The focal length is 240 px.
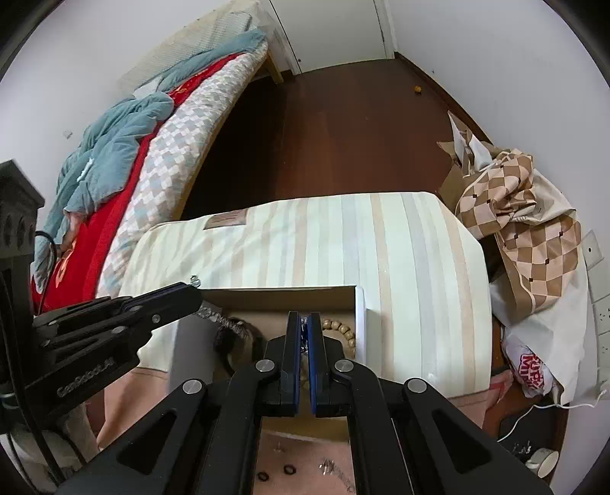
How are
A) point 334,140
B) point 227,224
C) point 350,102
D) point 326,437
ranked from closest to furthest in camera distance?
point 326,437 → point 227,224 → point 334,140 → point 350,102

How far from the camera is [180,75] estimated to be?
1135 mm

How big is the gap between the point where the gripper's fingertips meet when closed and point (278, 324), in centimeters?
12.4

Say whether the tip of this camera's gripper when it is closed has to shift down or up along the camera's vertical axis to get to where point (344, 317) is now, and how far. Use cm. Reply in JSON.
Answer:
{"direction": "down", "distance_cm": 2.3}

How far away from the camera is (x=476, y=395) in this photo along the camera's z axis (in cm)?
15.1

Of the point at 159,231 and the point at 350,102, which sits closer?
the point at 159,231

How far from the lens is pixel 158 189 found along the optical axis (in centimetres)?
47.7

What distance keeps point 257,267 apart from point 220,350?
109 millimetres

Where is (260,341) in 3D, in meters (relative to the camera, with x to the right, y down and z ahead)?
(-0.046, 0.088, 0.235)

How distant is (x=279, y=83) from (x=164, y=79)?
102.0cm

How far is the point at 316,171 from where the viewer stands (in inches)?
38.13

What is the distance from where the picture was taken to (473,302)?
0.188m

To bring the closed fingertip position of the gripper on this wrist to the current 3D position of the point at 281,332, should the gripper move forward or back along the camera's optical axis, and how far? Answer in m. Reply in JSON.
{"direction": "forward", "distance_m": 0.111}

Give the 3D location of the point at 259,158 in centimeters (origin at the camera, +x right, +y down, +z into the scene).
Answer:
(-23.0, -52.1, 113.3)

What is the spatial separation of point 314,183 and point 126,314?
923mm

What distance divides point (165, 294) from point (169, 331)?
7.78 inches

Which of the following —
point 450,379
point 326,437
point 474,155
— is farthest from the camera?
point 474,155

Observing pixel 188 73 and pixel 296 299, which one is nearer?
pixel 296 299

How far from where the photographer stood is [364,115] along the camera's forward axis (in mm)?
1069

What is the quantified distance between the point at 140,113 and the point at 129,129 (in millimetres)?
111

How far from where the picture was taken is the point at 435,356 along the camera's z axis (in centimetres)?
18.3

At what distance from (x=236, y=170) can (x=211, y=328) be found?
1.076m

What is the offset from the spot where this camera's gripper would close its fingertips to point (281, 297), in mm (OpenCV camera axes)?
(-20, -2, 77)

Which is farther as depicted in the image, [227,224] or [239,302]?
[227,224]

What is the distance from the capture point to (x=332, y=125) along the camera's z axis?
1094 millimetres

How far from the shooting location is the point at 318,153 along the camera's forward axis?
1.020 meters

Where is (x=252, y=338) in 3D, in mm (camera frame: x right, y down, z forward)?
(-54, 84, 235)
